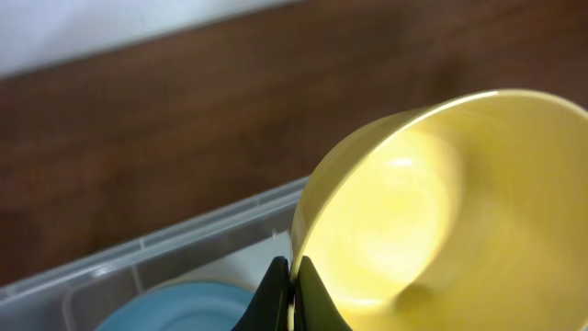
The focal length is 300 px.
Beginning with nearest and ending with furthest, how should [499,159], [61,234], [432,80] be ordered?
[499,159] → [61,234] → [432,80]

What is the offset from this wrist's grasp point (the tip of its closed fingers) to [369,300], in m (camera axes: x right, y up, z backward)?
(0.037, -0.031, -0.048)

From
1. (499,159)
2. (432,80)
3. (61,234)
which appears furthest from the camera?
(432,80)

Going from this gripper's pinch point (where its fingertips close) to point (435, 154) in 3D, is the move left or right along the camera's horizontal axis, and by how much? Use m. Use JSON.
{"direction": "right", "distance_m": 0.064}

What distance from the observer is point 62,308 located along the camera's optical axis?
0.301m

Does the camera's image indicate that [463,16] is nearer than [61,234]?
No

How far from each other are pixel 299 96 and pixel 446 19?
0.240 meters

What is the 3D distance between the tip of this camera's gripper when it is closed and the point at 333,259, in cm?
4.3

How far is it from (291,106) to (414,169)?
0.250 metres

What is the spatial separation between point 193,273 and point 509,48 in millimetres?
507

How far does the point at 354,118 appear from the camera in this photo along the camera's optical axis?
37.2 centimetres

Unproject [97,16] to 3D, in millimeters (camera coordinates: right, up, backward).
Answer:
(-206, 156, -307)

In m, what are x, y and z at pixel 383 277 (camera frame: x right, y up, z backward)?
(0.043, -0.054, -0.144)

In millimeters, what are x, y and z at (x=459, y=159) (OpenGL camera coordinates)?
(75, 3, -136)

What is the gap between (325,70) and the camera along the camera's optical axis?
37.8 cm

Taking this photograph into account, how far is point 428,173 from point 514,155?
0.113 feet

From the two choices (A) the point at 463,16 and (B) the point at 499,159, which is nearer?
(B) the point at 499,159

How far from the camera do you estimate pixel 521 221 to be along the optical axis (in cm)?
13.3

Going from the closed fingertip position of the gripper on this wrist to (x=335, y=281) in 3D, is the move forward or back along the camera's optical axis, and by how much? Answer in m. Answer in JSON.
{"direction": "forward", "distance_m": 0.040}

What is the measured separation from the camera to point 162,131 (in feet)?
1.124

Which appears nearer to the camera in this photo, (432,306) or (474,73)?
(432,306)

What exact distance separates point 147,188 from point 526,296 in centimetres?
33.5

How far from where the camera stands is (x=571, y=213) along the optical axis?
4.72 inches

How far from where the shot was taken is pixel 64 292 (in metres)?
0.303

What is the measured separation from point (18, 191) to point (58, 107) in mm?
100

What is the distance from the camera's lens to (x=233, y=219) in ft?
0.694

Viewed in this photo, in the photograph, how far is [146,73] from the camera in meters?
0.351
